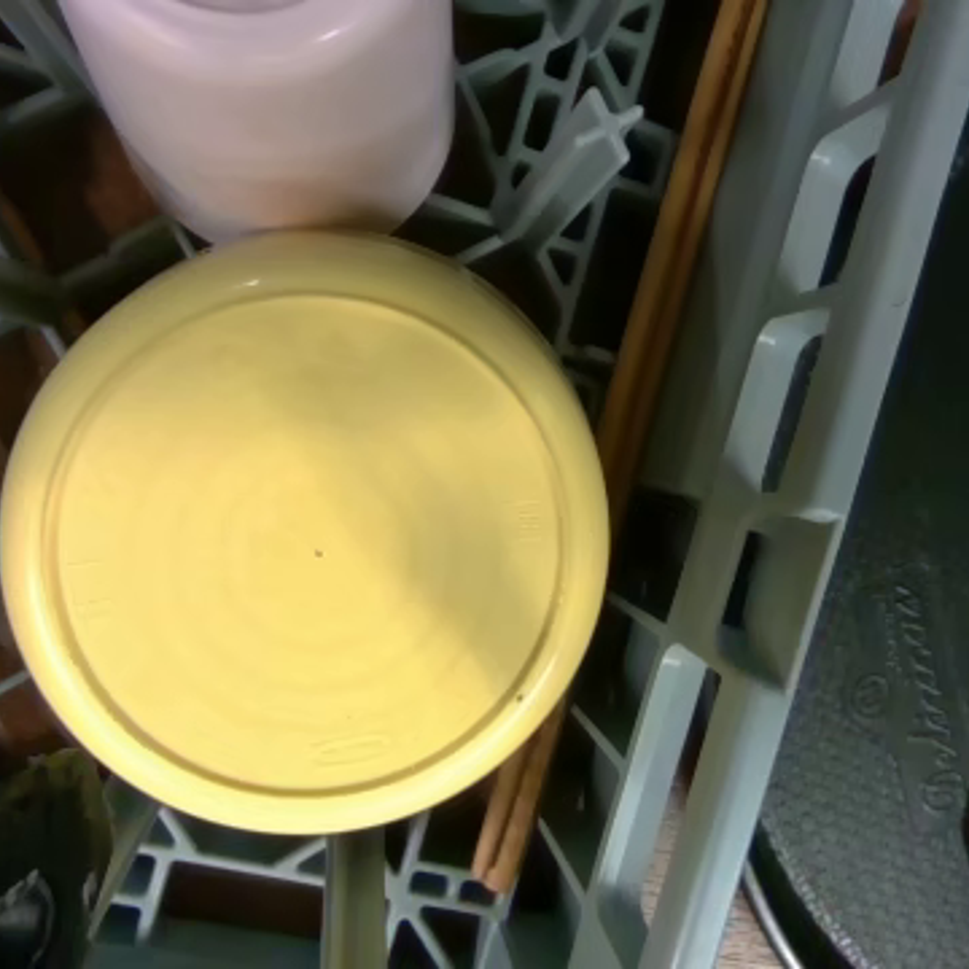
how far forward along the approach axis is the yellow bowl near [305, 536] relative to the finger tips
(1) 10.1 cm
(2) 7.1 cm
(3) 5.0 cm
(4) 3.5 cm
(3) 5.0 cm
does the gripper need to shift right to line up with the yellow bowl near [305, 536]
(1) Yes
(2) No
(2) No
